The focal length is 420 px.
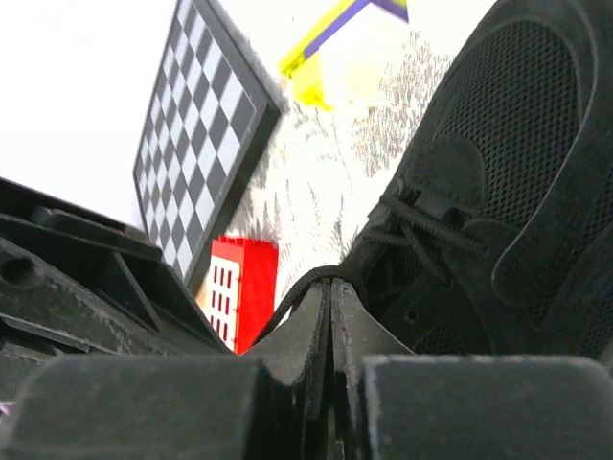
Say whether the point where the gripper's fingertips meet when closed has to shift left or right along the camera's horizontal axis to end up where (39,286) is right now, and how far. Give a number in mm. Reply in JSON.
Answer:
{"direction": "left", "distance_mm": 83}

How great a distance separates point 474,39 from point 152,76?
0.66 m

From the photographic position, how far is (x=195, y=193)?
0.45 metres

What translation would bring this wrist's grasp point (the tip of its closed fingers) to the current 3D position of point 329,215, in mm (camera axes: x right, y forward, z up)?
(7, 147, 30)

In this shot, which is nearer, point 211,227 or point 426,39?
point 426,39

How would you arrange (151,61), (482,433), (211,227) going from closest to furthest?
(482,433) → (211,227) → (151,61)

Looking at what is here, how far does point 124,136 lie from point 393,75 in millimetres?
578

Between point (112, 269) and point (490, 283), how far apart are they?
132mm

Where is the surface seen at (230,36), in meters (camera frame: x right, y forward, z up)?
(-0.076, 0.423, 0.194)

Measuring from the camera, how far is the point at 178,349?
0.14 meters

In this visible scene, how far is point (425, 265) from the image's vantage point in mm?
127

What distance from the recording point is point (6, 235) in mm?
132

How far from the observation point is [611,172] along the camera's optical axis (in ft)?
0.35

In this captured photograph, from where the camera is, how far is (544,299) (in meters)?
0.12

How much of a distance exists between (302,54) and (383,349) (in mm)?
243

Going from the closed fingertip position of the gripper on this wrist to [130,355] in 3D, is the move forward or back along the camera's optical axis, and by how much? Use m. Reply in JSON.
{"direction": "back", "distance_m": 0.024}

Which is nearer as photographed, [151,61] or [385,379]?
[385,379]

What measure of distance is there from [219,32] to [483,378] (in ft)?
1.50

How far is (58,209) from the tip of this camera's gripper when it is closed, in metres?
0.10

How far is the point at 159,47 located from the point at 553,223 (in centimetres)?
71.1

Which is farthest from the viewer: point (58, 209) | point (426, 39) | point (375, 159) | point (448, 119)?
point (375, 159)

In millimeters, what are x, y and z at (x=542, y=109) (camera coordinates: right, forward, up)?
(68, 114, 35)

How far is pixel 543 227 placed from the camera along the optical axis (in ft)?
0.37

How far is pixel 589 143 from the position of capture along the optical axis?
108 millimetres

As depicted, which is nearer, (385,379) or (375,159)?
(385,379)

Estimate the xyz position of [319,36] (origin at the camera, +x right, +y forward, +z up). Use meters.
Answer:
(0.009, 0.263, 0.122)

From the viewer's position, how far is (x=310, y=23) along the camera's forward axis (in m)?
0.33
